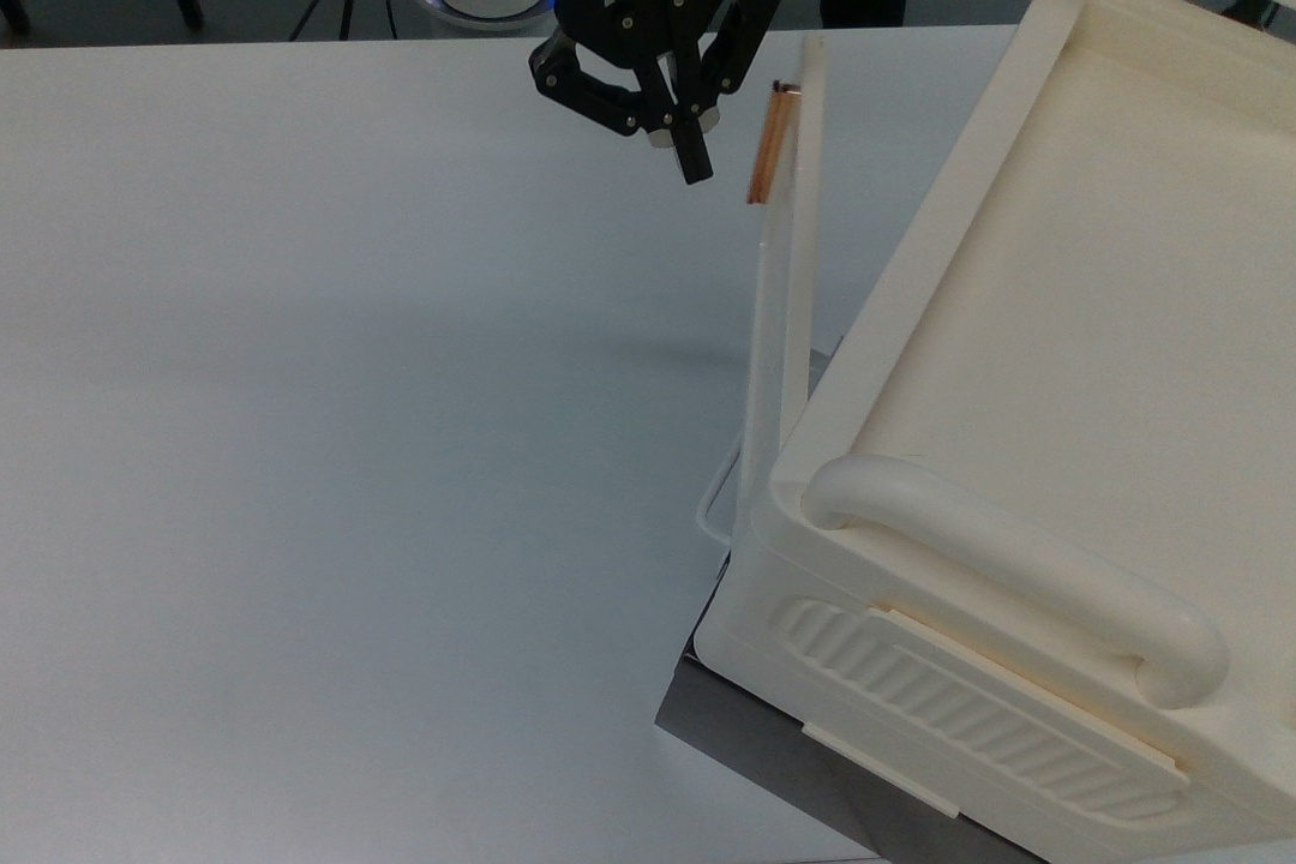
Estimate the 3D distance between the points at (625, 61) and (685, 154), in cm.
6.2
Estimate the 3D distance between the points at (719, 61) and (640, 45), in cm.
5.4
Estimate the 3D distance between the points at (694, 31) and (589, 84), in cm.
5.6
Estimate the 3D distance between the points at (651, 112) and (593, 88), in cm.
3.2
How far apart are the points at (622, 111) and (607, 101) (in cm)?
0.9
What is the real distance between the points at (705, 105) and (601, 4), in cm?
7.6
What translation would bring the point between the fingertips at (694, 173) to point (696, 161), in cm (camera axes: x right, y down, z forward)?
-0.1, -0.2, -1.7
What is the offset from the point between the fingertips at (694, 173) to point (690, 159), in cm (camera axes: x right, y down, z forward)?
-0.4, -0.3, -1.7
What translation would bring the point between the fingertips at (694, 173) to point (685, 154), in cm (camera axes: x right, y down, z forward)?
-0.7, -0.5, -2.2
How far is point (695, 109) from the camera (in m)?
0.538
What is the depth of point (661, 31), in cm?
50.8
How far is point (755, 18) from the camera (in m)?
0.510
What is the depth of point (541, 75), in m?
0.511
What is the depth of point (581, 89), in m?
0.520
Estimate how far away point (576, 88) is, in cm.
51.9
